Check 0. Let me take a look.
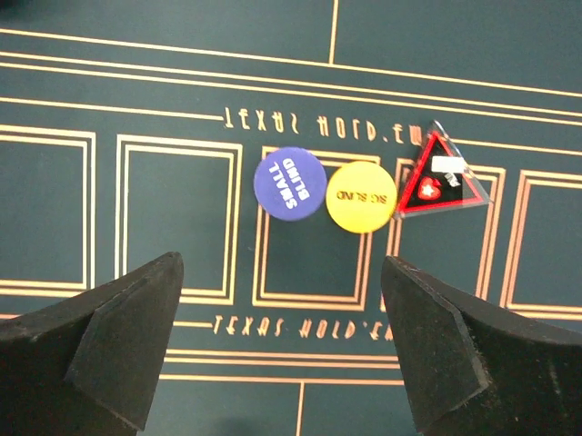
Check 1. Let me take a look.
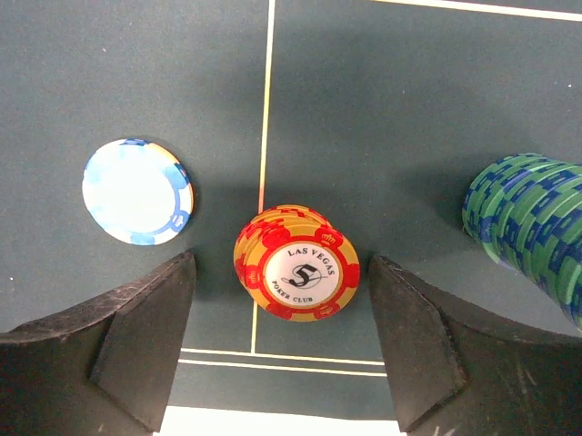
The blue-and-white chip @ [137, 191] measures 0.04 m across.
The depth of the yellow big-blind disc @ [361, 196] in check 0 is 0.24 m.
